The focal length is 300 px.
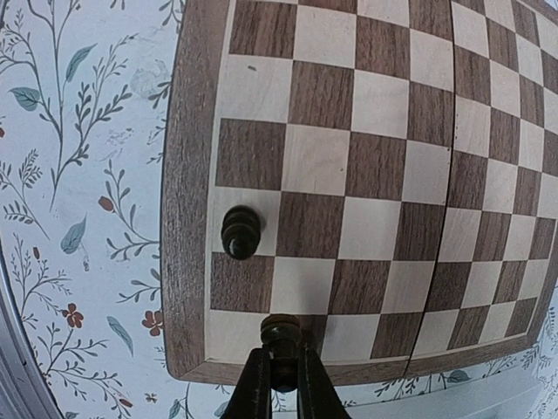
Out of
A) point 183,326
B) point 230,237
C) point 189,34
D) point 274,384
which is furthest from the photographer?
point 183,326

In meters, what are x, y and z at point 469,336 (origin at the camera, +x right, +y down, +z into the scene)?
(0.126, 0.086, 0.158)

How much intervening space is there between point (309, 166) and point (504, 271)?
14.7 cm

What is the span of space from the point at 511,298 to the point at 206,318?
200 millimetres

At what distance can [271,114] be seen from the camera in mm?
128

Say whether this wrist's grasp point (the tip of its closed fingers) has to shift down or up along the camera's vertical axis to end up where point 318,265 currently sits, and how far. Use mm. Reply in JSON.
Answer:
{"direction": "up", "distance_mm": 24}

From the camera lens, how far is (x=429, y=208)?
0.14 meters

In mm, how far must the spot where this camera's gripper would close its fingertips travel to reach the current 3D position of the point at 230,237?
46

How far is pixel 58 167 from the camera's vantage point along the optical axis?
144mm

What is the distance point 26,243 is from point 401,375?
0.853 ft

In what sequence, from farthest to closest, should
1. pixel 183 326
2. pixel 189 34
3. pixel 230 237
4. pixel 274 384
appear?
pixel 183 326, pixel 189 34, pixel 230 237, pixel 274 384

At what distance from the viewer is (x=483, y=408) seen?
162mm

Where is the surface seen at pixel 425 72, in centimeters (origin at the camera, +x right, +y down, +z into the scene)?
(7.5, -7.0, 13.0)

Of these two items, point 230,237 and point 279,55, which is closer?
point 230,237

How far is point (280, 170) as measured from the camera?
0.434 ft

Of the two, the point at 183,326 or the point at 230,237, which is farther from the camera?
the point at 183,326

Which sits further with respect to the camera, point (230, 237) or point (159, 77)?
point (159, 77)

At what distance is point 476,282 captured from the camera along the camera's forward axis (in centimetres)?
15.1

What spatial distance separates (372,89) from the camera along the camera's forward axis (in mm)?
130

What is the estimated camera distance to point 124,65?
0.14m

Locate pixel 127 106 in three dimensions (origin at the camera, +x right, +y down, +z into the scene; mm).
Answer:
(-85, -56, 144)

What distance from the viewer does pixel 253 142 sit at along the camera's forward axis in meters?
0.13

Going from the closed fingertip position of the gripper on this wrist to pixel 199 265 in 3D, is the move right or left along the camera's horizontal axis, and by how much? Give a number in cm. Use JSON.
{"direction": "left", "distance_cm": 4.0}

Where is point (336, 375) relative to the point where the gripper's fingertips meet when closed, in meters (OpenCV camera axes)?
(0.031, 0.045, 0.058)

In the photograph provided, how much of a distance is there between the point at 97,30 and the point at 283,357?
196mm

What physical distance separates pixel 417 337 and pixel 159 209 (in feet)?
0.54

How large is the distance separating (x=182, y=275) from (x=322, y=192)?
0.08m
